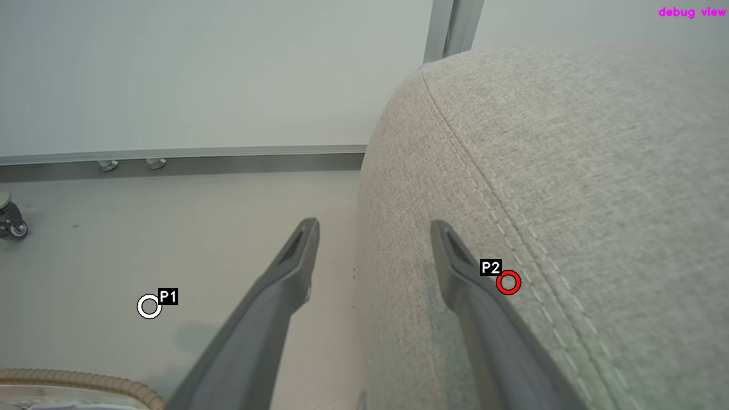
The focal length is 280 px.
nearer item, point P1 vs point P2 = point P2
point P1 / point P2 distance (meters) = 0.50
